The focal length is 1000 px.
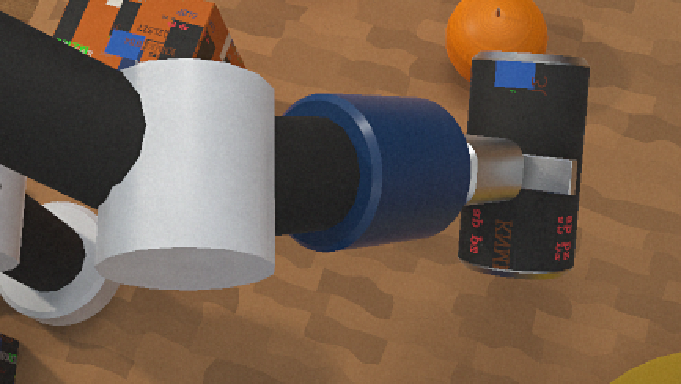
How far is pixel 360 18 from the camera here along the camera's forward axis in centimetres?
79.0

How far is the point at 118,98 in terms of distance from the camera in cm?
35.6

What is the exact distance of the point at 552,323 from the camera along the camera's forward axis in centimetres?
69.9

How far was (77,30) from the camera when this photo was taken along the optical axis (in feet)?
2.119

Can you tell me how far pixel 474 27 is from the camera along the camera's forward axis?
0.704 metres

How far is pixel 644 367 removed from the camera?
66.5 cm

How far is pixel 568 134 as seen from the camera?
532 mm
